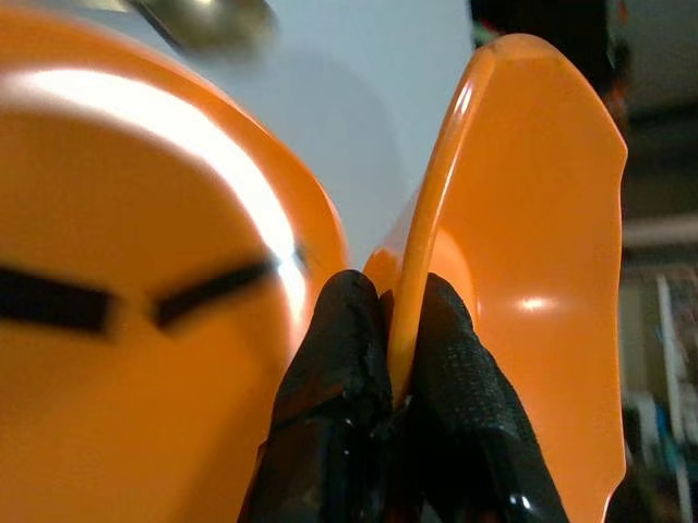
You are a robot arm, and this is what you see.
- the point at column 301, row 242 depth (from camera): 8.6 in.
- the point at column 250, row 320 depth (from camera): 7.5 in.
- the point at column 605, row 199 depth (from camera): 6.9 in.
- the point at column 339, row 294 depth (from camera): 3.0 in.
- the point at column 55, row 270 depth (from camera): 5.0 in.
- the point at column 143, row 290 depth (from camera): 5.9 in.
